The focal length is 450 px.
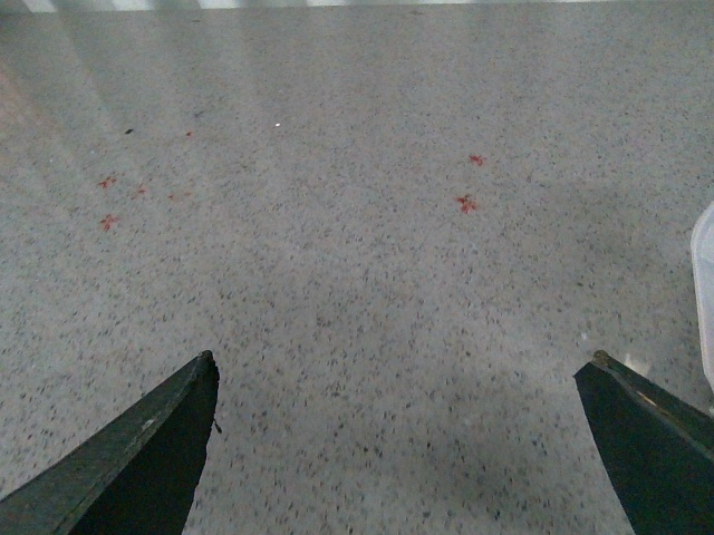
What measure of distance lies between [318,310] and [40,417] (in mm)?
148

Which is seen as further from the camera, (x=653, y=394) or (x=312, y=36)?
(x=312, y=36)

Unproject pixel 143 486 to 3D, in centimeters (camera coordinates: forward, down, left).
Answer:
(7.1, 3.4, 3.4)

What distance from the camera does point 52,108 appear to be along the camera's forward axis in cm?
45.5

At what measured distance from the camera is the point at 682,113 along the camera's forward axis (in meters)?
0.323

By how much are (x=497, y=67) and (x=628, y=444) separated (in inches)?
15.55

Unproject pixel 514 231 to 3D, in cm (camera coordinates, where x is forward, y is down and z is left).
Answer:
(26.5, -2.6, -9.5)

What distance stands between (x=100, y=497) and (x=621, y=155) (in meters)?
0.340

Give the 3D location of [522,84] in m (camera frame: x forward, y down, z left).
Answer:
(0.378, -0.163, -0.142)

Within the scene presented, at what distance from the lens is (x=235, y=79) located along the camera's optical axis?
17.63 inches

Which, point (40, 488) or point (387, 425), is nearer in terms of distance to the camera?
point (40, 488)

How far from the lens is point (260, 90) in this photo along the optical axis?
425 mm

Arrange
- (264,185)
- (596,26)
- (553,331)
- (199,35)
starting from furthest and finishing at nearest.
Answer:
1. (199,35)
2. (596,26)
3. (264,185)
4. (553,331)

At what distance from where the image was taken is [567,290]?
0.765ft

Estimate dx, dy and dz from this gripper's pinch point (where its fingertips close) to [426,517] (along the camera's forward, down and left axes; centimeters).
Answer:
(7.1, 7.3, -1.9)

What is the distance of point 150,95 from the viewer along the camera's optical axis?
1.469ft

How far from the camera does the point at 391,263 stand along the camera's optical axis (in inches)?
10.24

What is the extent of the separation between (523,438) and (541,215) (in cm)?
14.2

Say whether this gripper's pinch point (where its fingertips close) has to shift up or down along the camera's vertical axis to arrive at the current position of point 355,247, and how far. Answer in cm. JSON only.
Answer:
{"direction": "up", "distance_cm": 3.8}

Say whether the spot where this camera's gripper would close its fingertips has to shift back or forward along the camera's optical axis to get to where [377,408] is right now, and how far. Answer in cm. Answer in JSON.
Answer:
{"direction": "forward", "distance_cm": 10.2}

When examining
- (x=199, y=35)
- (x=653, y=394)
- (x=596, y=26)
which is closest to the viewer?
(x=653, y=394)

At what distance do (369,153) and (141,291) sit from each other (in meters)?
0.186

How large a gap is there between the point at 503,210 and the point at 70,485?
0.263 metres

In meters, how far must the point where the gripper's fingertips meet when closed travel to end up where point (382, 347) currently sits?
0.123

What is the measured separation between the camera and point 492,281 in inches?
9.55

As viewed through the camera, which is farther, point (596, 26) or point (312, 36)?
point (312, 36)

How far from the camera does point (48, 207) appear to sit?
33.8 cm
